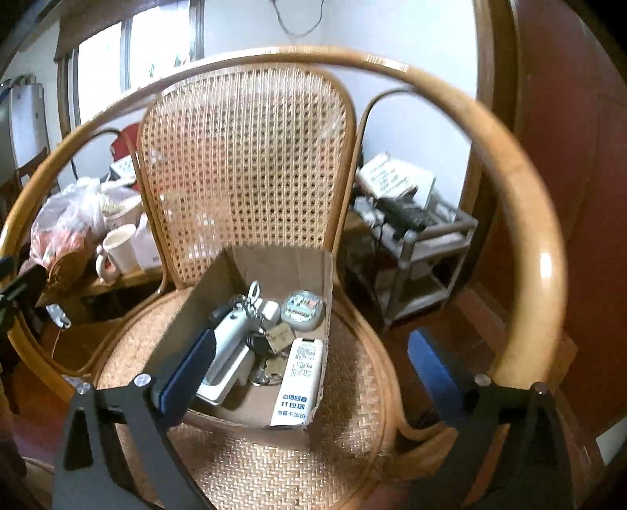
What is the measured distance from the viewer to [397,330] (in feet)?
2.83

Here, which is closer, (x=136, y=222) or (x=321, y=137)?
(x=321, y=137)

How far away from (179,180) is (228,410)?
364 mm

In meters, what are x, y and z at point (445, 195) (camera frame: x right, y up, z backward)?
(0.544, 0.262, -0.846)

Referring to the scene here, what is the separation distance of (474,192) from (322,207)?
692 millimetres

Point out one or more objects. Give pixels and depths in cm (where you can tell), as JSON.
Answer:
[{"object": "open cardboard box", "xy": [274, 263], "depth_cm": 34.9}, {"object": "rattan chair", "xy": [243, 157], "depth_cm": 35.2}, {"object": "round tin", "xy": [303, 308], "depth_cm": 33.9}, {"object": "white handset", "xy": [231, 341], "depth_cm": 25.2}, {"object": "small rack", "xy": [423, 243]}]

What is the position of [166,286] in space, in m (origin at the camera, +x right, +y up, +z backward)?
(-0.291, -0.053, -0.422)

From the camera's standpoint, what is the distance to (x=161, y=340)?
0.19 metres

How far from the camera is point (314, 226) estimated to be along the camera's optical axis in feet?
1.27

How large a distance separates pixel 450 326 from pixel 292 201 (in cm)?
85.5

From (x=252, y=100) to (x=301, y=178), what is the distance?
0.16 meters

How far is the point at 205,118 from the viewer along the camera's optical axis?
0.32 meters

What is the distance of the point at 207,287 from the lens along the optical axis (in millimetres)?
288

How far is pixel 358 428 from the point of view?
0.22 metres

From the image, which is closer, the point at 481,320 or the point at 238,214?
the point at 238,214

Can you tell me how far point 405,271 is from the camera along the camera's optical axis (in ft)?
2.20

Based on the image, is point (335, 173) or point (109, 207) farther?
point (109, 207)

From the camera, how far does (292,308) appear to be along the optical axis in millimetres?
339
